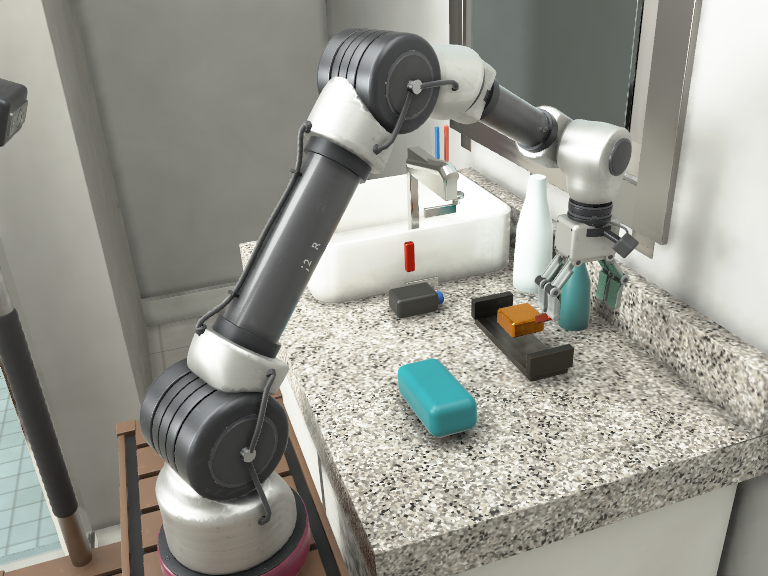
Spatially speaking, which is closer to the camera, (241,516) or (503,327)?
(241,516)

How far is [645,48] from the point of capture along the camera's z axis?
3.744ft

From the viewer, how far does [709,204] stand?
1.083m

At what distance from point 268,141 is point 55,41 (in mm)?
1437

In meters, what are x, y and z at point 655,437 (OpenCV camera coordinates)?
(0.390, 0.215, 1.035)

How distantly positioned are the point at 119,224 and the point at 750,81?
2235 millimetres

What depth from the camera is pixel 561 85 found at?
136.6cm

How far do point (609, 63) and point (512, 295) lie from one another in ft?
1.429

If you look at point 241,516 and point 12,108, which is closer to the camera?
point 241,516

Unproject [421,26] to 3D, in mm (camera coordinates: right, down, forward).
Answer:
(104, -725, 1997)

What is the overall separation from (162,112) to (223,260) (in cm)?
68.7

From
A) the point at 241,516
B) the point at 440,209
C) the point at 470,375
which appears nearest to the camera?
the point at 241,516

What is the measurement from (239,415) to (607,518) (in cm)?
55.2

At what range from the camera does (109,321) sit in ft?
6.040

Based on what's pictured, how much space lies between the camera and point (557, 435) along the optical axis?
3.442 ft

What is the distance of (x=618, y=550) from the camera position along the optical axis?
1080 mm

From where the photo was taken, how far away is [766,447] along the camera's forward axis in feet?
3.423

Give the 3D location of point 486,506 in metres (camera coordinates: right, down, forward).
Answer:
(0.132, 0.282, 0.930)

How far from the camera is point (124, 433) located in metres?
1.106

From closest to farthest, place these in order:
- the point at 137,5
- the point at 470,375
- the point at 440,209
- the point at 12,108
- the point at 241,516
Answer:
the point at 241,516, the point at 12,108, the point at 470,375, the point at 440,209, the point at 137,5

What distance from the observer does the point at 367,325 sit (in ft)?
4.461

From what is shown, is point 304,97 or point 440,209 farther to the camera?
point 304,97

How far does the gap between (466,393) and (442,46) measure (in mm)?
481
